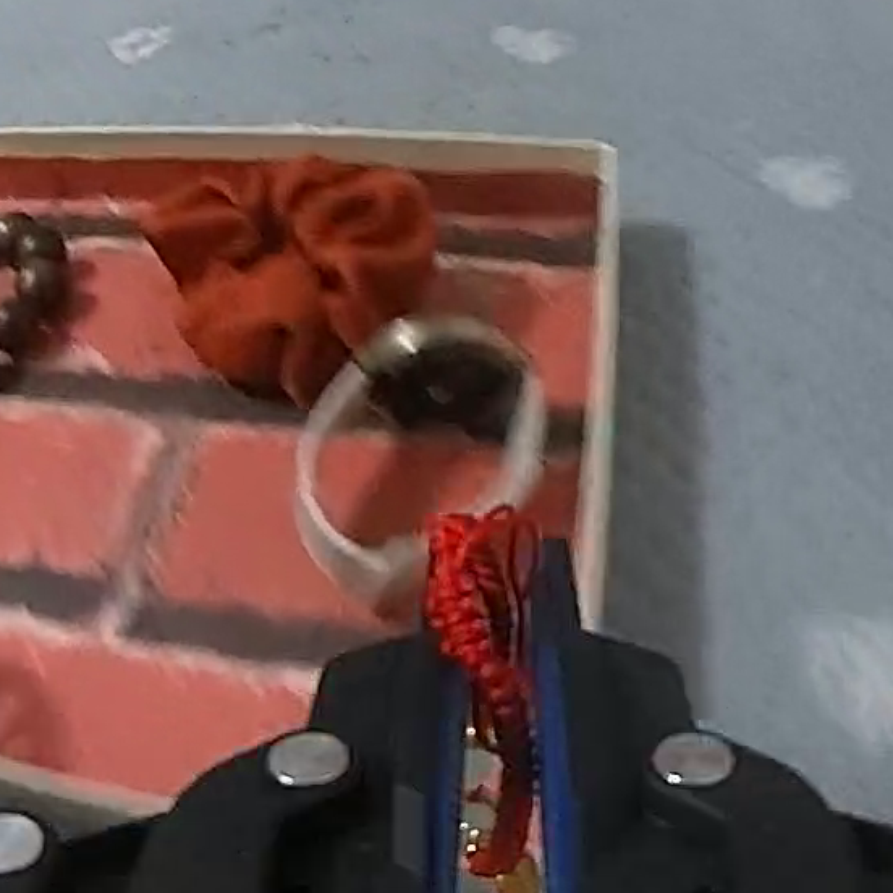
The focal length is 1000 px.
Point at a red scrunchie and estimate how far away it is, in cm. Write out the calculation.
Position in the image: (306, 256)
Edges: (180, 322), (433, 223)
Span in pixels = √((433 − 180)² + (322 − 223)²) = 272 px
Actual span ≈ 8.3 cm
Distance = focal length × actual span ÷ span in pixels = 1000 × 8.3 ÷ 272 = 30.5 cm
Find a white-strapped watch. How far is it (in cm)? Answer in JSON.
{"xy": [369, 570], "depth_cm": 22.4}
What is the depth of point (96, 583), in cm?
24.6
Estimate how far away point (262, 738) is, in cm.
21.4
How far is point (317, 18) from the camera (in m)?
0.50
